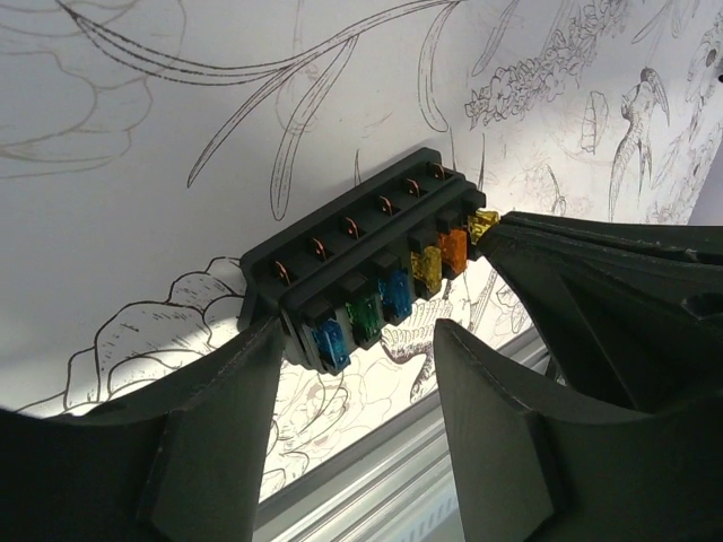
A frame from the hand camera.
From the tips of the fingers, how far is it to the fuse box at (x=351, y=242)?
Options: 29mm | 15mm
29mm
